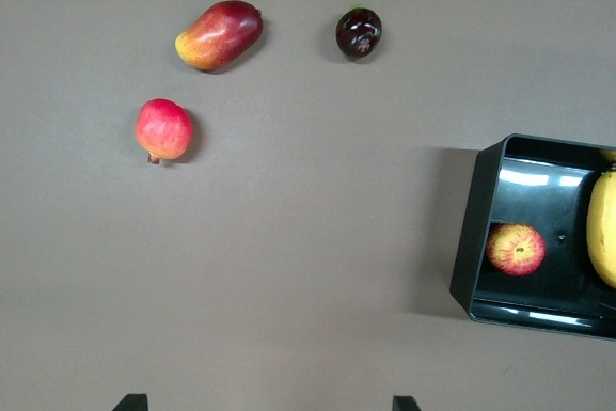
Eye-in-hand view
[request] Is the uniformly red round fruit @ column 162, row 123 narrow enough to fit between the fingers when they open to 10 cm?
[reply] Yes
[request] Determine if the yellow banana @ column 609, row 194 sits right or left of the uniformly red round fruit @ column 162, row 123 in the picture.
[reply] Right
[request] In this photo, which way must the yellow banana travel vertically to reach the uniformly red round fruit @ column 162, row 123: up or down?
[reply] Up
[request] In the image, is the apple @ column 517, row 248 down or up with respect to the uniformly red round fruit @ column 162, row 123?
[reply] Down
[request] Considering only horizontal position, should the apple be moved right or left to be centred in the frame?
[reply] Left
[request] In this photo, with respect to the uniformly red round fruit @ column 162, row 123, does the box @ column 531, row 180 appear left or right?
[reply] Right
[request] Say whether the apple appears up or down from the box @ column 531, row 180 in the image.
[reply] Down
